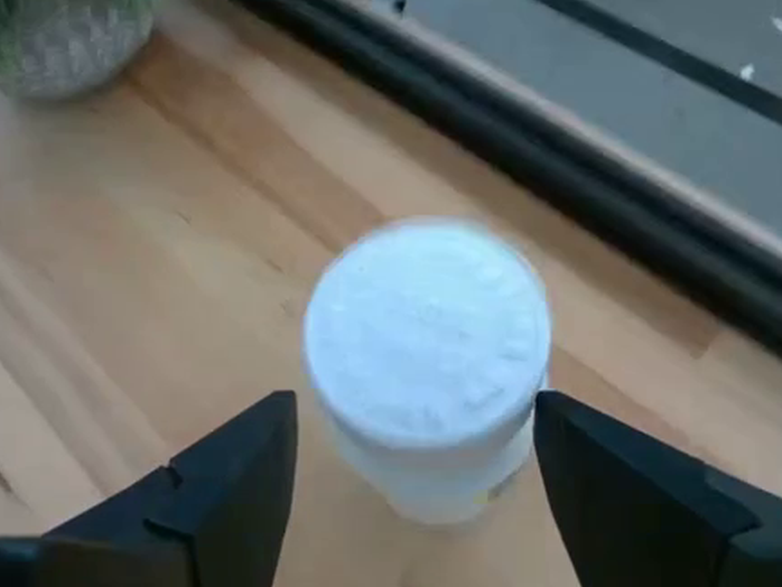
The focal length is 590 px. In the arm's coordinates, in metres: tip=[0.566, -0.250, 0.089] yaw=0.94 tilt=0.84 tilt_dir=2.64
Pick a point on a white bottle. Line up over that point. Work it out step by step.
White bottle: pixel (427, 320)
Going straight down, the gripper lands at: (425, 413)
Offset right in the picture: about 0.002 m
Offset up in the picture: about 0.013 m
Picture right, in the arm's axes = (cos(yaw), sin(yaw)) = (cos(0.94), sin(0.94)) = (0.590, 0.808)
Picture up, in the arm's axes = (-sin(yaw), cos(yaw)) = (-0.808, 0.590)
Move = offset right * picture right + offset up * picture up = 0.002 * (0.590, 0.808) + 0.013 * (-0.808, 0.590) = (-0.009, 0.009) m
Target = tip + move = (0.566, -0.250) + (-0.009, 0.009) = (0.557, -0.241) m
Length of the move = sqrt((-0.009)^2 + 0.009^2) = 0.013 m
Lined up before moving (within 0.02 m)? 0.013 < 0.02, so yes
